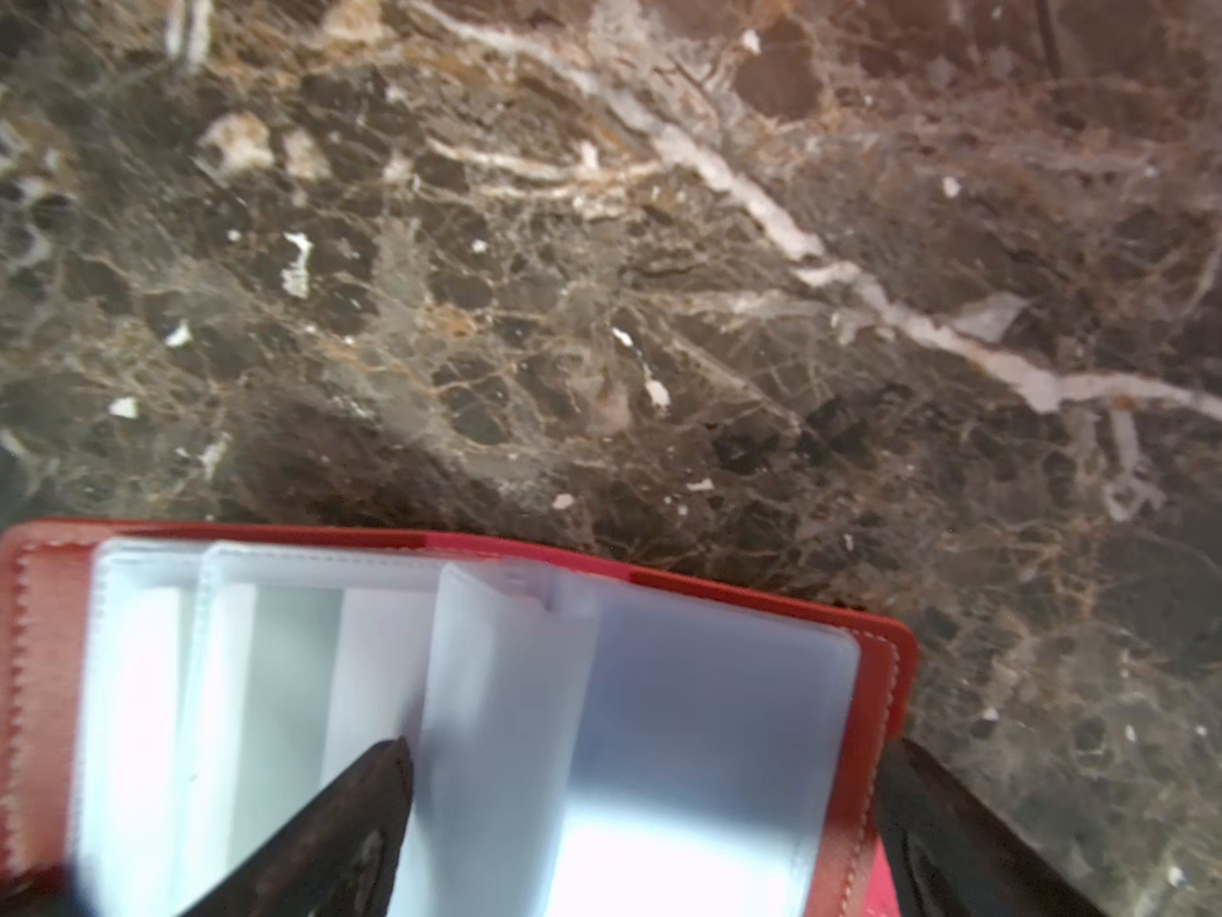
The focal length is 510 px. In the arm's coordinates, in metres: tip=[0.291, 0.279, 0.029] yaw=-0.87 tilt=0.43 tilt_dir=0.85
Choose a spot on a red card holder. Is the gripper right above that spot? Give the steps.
Red card holder: at (37, 622)
Where the gripper would land: (642, 754)
Offset right in the picture ≈ -0.090 m
Offset up in the picture ≈ 0.030 m
Picture right, in the arm's axes = (cos(yaw), sin(yaw)) = (cos(-0.87), sin(-0.87)) = (0.645, -0.764)
Picture up, in the arm's axes = (-sin(yaw), cos(yaw)) = (0.764, 0.645)
Move = offset right × picture right + offset up × picture up = -0.090 × (0.645, -0.764) + 0.030 × (0.764, 0.645) = (-0.035, 0.088) m
New position = tip + move = (0.291, 0.279) + (-0.035, 0.088) = (0.256, 0.367) m
Length of the move = √((-0.035)² + 0.088²) = 0.095 m
Lined up (within 0.02 m)? 0.095 ≥ 0.02, so no
